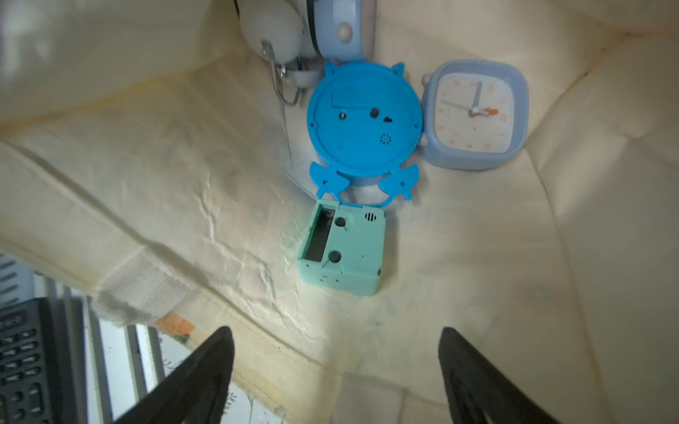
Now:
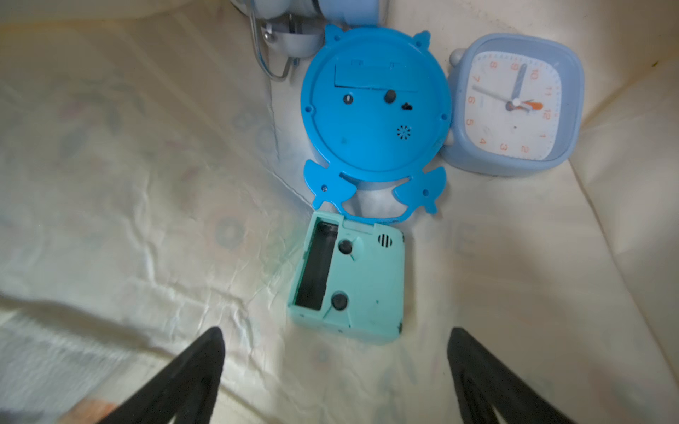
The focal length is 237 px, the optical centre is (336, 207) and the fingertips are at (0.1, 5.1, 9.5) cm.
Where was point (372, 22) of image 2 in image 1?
[359, 58]
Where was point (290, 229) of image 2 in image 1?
[301, 215]
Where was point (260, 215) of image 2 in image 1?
[279, 203]
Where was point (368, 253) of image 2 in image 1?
[357, 225]
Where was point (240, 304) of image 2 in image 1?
[265, 266]
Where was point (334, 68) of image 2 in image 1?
[331, 94]
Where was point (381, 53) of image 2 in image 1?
[366, 80]
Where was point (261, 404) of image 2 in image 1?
[282, 335]
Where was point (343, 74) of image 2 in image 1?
[338, 97]
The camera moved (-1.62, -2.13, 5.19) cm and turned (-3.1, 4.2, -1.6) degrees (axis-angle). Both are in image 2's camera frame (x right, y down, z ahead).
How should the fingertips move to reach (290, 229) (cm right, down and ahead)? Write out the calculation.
Same point in image 1: (301, 215)
Lens distortion: small
Without the rotation = (301, 215) rotated by (3.1, -4.2, 1.6) degrees = (283, 201)
Disparity in y = 201 - 229 = -28 px
Pixels from centre = 201 - 207 = -6 px
Depth = (focal length · move down - pixels from centre · move ahead) / disparity = (237 · (-2.13) - (-6) · 5.19) / (-28) = (-504.81 - (-31.14)) / (-28) = -473.67 / (-28) = 16.9 cm
Right of the camera ≈ -3.3 cm
Down from the camera ≈ 1.4 cm
From the fingertips = (right, down, depth) - fingertips = (-3.3, 1.4, 16.9) - (0.1, 5.1, 9.5) = (-3.4, -3.7, 7.4) cm
Would the fingertips close on that exact spot? no
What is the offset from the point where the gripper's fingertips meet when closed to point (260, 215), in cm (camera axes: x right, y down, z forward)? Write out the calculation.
Same point in image 1: (279, 203)
Lens distortion: small
Without the rotation = (279, 203) rotated by (3.1, -4.2, 1.6) degrees = (260, 188)
Disparity in y = 188 - 215 = -27 px
Pixels from centre = 188 - 207 = -19 px
Depth = (focal length · move down - pixels from centre · move ahead) / disparity = (237 · (-2.13) - (-19) · 5.19) / (-27) = (-504.81 - (-98.61)) / (-27) = -406.2 / (-27) = 15.0 cm
Right of the camera = (x - centre x) · depth / focal length = (260 - 336) · 15.0 / 237 = -4.8 cm
Down from the camera = (y - centre y) · depth / focal length = (215 - 207) · 15.0 / 237 = 0.5 cm
From the fingertips = (right, down, depth) - fingertips = (-4.8, 0.5, 15.0) - (0.1, 5.1, 9.5) = (-4.9, -4.6, 5.5) cm
Would the fingertips close on that exact spot? no
